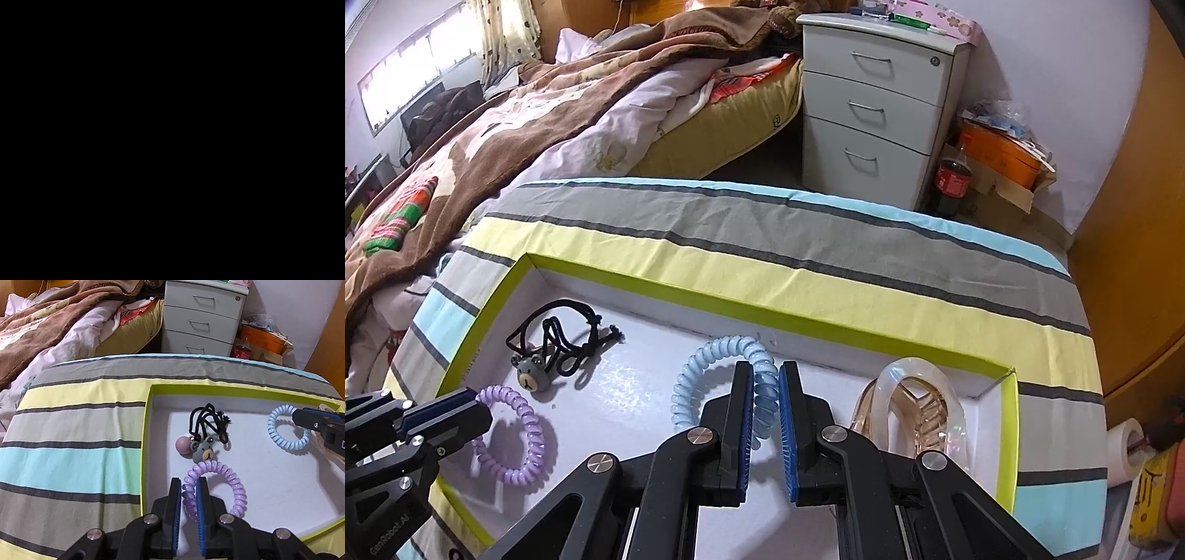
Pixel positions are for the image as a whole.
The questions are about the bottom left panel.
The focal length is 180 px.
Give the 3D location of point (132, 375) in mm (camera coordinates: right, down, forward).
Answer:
(-54, -60, 236)

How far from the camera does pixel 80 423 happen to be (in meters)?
0.179

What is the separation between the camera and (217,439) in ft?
0.567

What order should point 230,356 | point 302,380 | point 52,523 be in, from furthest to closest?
point 230,356
point 302,380
point 52,523

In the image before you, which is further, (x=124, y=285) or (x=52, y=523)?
(x=124, y=285)

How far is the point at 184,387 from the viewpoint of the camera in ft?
0.582

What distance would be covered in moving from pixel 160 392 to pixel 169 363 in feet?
0.319

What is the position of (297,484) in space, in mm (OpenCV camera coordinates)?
(123, 62, 144)

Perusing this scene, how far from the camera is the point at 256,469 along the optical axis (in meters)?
0.153

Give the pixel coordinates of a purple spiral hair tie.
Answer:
(232, 484)

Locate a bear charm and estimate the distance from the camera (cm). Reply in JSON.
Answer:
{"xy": [205, 451], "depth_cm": 14.5}

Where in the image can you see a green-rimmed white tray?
[147, 439]

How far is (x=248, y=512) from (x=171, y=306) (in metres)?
0.939

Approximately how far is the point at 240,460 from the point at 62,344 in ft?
1.650

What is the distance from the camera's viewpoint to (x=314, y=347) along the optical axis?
1008 mm

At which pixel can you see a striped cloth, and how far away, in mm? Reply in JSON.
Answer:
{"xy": [71, 445], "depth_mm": 161}

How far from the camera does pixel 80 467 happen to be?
5.77 inches

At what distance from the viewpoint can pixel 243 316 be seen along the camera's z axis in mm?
1064

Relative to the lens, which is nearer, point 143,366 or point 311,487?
point 311,487

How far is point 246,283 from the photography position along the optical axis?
31.55 inches
